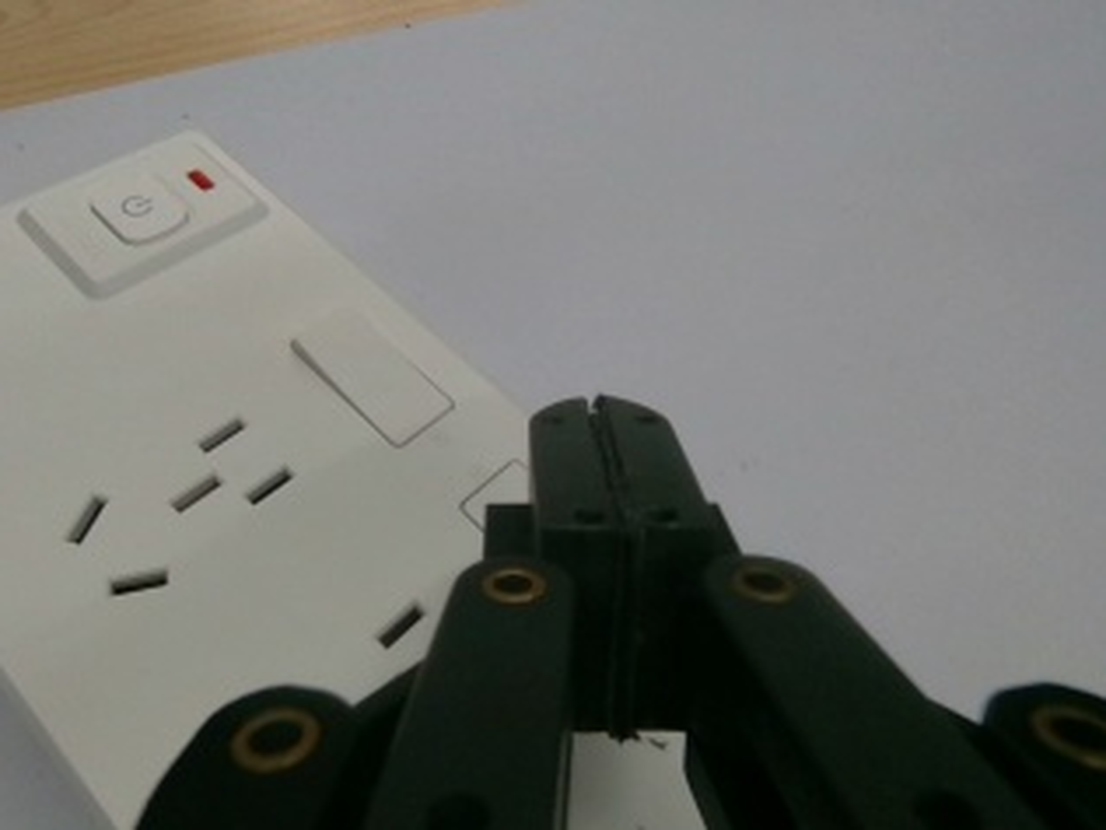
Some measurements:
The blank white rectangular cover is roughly 0.014 metres across.
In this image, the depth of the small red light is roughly 0.155 metres.
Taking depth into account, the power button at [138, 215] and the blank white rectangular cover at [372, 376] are 0.058 metres apart.
